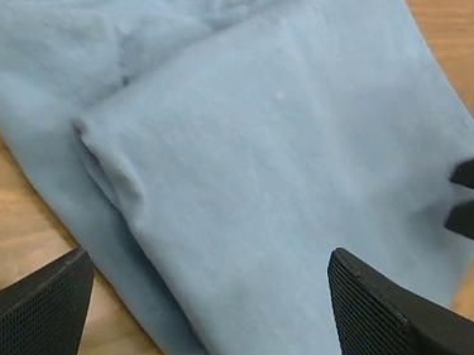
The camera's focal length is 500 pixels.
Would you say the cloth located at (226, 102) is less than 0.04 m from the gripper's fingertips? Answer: no
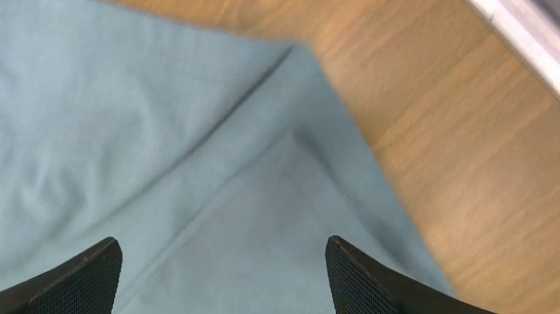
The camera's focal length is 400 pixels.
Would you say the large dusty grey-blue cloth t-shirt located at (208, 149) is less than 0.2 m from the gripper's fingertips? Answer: yes
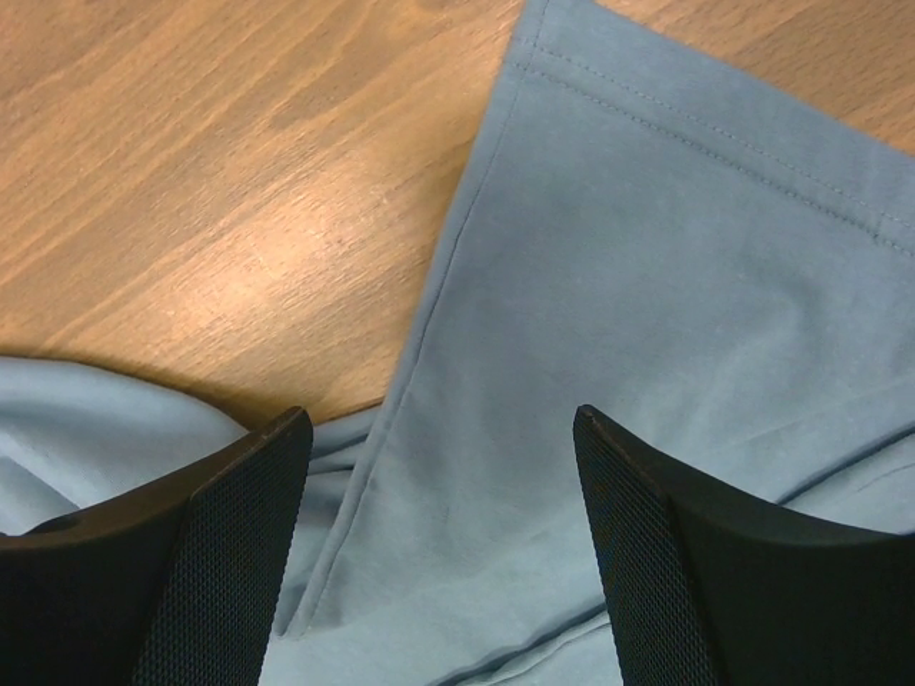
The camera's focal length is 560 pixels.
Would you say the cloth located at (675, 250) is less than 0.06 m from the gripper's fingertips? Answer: no
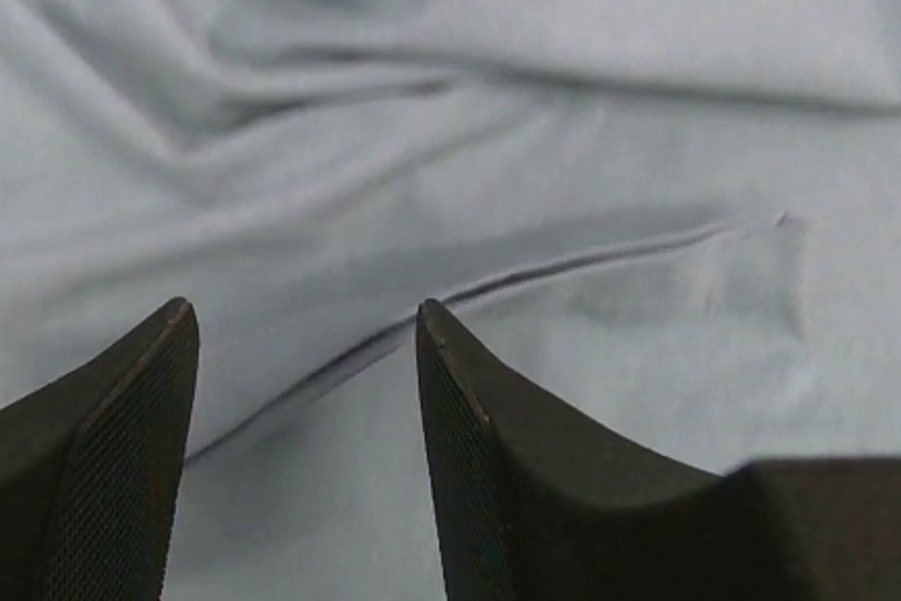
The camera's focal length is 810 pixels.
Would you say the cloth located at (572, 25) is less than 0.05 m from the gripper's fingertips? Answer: no
